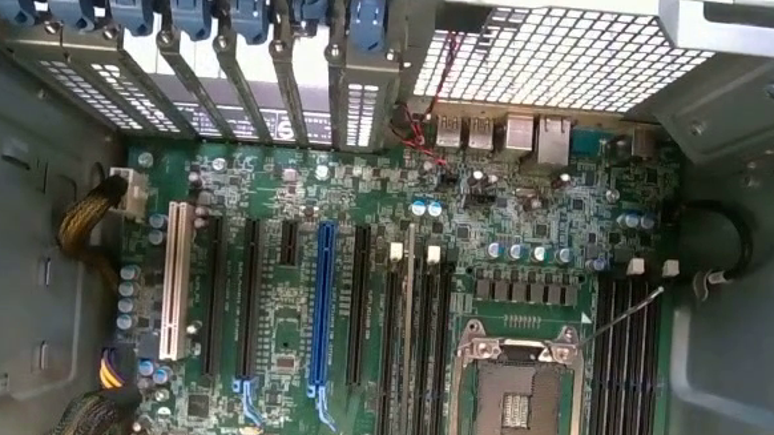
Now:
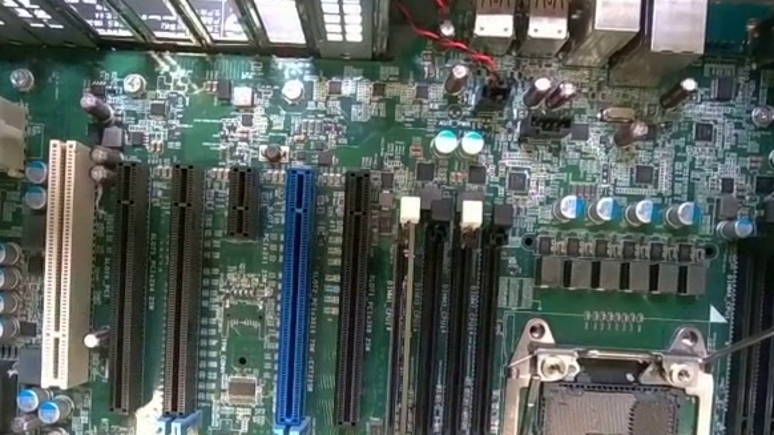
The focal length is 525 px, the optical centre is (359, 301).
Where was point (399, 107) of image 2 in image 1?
[389, 184]
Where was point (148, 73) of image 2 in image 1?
[228, 158]
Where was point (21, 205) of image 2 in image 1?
[142, 241]
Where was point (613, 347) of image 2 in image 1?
[521, 338]
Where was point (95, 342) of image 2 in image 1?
[193, 331]
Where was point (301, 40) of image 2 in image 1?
[328, 140]
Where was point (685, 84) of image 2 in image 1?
[562, 177]
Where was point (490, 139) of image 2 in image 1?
[446, 205]
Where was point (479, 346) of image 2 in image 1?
[438, 336]
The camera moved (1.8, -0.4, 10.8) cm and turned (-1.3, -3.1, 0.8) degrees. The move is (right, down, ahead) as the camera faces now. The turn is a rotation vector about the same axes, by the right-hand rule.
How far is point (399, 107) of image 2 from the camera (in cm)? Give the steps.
Match in image 1: (389, 184)
Lens distortion: small
With the camera's turn undone = (389, 184) rotated by (1.3, 3.1, -0.8) degrees = (416, 170)
Shift in y = 170 - 107 = 63 px
Pixels from centre = 170 - 301 = -131 px
Depth = (focal length · move down - pixels from centre · move ahead) / shift = (525 · (-0.4) - (-131) · 10.8) / 63 = (-210 - (-1414.8)) / 63 = 1204.8 / 63 = 19.1 cm
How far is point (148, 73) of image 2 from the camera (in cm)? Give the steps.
Match in image 1: (228, 158)
Lens distortion: small
With the camera's turn undone = (228, 158) rotated by (1.3, 3.1, -0.8) degrees = (255, 149)
Shift in x = 255 - 148 = 107 px
Pixels from centre = 255 - 359 = -104 px
Depth = (focal length · move right - pixels from centre · move ahead) / shift = (525 · 1.8 - (-104) · 10.8) / 107 = (945 - (-1123.2)) / 107 = 2068.2 / 107 = 19.3 cm
